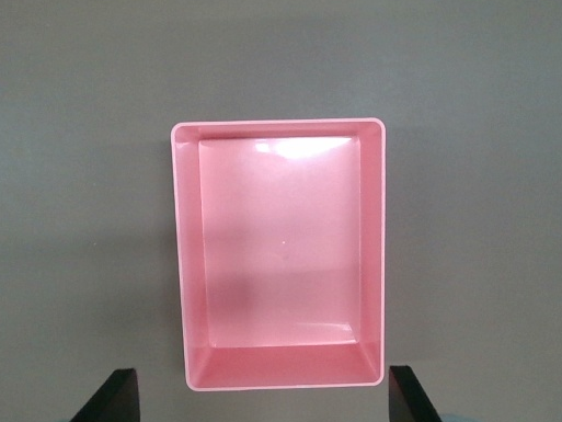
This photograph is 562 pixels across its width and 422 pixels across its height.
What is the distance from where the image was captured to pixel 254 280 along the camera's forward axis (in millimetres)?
594

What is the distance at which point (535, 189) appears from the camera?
0.57 m

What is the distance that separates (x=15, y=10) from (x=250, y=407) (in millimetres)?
625

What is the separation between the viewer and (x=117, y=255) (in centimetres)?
59.2

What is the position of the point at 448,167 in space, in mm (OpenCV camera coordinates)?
(228, -60, 572)

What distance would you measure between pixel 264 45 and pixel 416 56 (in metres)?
0.20

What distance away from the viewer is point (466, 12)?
550 mm

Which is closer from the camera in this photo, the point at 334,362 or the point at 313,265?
the point at 334,362

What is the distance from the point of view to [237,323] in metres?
0.60

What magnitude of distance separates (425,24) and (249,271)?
40.5cm

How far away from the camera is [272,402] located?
614 mm

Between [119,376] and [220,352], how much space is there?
0.46m

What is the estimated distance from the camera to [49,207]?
0.58 meters

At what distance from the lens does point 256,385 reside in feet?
1.67

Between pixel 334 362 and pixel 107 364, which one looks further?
pixel 107 364

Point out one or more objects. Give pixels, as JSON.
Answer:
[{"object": "pink bin", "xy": [179, 262]}]

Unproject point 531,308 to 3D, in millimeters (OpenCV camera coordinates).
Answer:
(361, 141, 594)

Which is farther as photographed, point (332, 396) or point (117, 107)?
point (332, 396)
